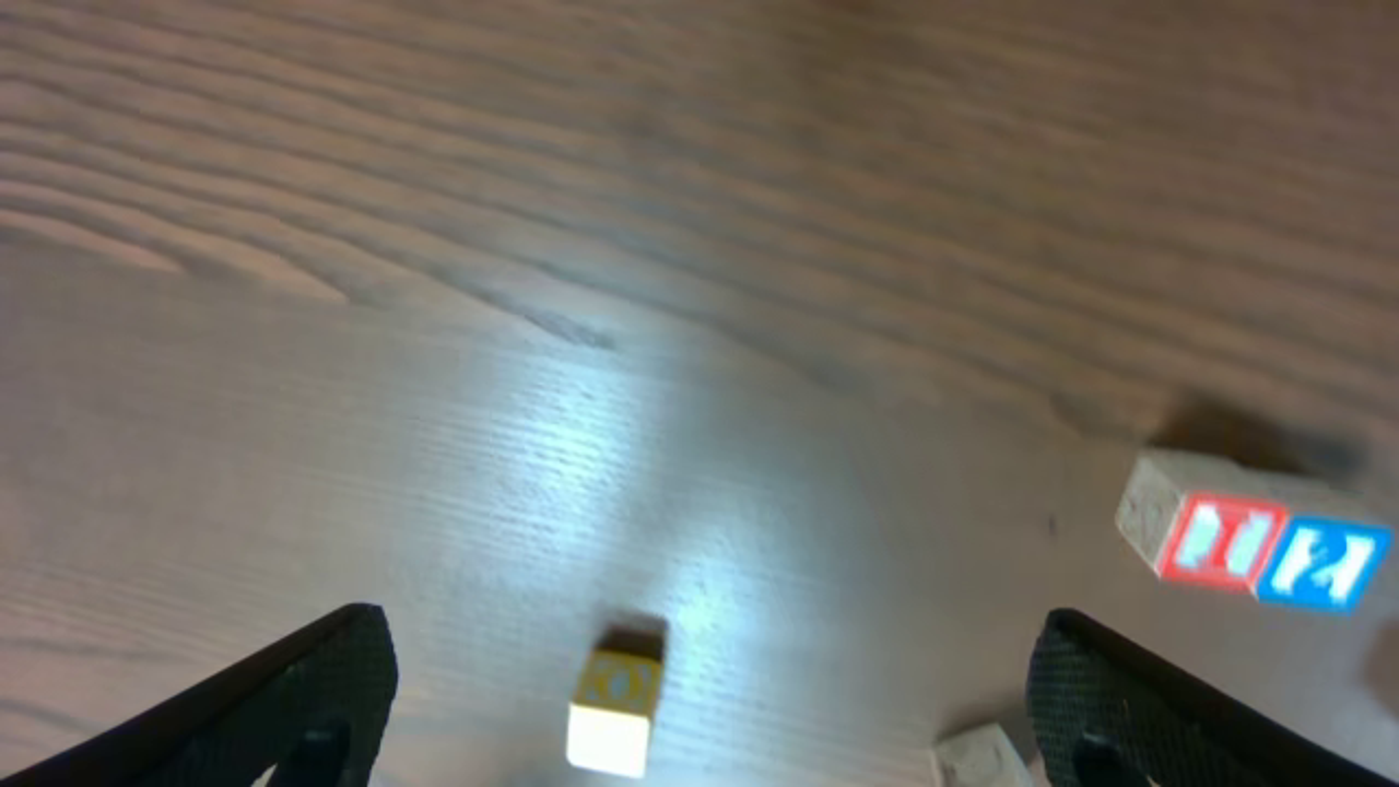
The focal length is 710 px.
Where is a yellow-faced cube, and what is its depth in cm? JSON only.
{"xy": [619, 685], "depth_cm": 27.4}
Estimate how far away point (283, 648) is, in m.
0.077
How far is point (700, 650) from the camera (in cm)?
28.5
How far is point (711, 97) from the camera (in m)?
0.210
